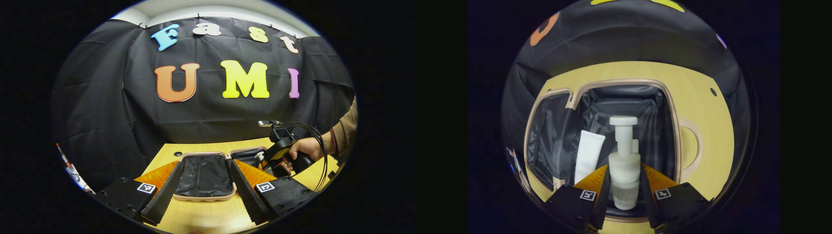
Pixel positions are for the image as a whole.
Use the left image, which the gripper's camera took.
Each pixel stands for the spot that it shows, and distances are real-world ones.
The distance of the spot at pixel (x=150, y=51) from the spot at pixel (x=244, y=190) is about 96.6 centimetres.
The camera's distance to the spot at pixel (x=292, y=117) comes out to 65.6 centimetres.
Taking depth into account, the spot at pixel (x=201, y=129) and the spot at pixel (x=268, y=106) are 50.9 centimetres apart.
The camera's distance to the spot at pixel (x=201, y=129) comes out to 68.6 centimetres.
